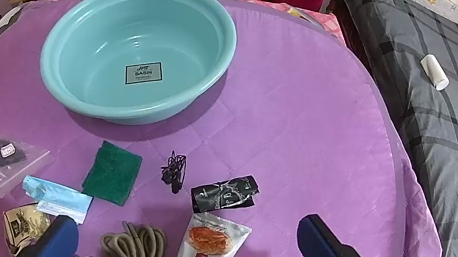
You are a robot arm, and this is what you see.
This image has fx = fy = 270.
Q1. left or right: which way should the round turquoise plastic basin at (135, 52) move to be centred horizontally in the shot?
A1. right

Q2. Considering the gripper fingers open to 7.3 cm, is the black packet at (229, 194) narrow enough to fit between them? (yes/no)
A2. yes

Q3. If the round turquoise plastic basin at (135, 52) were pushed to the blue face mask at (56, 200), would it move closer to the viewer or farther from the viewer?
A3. closer

